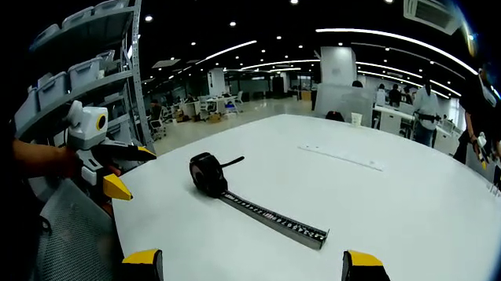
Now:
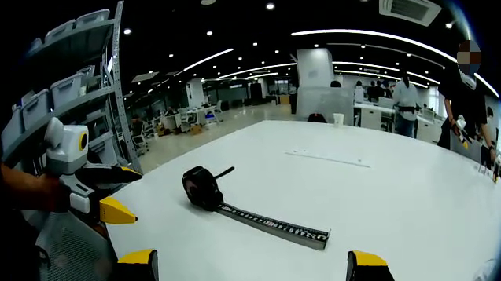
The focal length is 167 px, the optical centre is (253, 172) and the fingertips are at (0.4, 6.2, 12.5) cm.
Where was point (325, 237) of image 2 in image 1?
[323, 236]
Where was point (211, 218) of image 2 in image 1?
[214, 205]
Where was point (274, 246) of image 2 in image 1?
[272, 240]
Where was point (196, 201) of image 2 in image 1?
[200, 186]
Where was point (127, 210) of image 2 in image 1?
[125, 189]
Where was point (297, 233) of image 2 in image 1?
[295, 229]
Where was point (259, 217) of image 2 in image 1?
[259, 208]
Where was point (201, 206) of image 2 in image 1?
[205, 191]
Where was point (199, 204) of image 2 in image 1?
[203, 190]
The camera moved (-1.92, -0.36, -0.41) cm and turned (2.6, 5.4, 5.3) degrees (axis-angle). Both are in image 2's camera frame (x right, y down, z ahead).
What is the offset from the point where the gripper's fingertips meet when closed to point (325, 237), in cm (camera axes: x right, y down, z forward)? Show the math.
Match in image 1: (323, 236)
Lens distortion: significant, but it mostly cancels in the depth
With the camera's turn undone = (323, 236) rotated by (-2.6, -5.4, -5.3) degrees = (312, 236)
Parallax in x = 312 - 325 = -13 px
Pixels from centre = 312 - 253 = 59 px
Depth = (focal length · move right - pixels from centre · move ahead) / parallax = (167 · (-1.92) - 59 · (-0.41)) / (-13) = (-320.64 - (-24.19)) / (-13) = -296.45 / (-13) = 22.8 cm
Right of the camera ≈ 11.2 cm
Down from the camera ≈ 10.1 cm
Offset = (right, down, depth) - fingertips = (11.2, 10.1, 22.8) - (0.4, 6.2, 12.5) = (10.8, 3.9, 10.3) cm
If I closed now, would that point be between the fingertips? no
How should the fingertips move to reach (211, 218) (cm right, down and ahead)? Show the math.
Match in image 1: (214, 205)
Lens distortion: too large to triangulate
Estimated depth ≈ 31.5 cm
Right of the camera ≈ -8.2 cm
Down from the camera ≈ 9.2 cm
Offset = (right, down, depth) - fingertips = (-8.2, 9.2, 31.5) - (0.4, 6.2, 12.5) = (-8.6, 3.0, 19.0) cm
If I closed now, would that point be between the fingertips? no
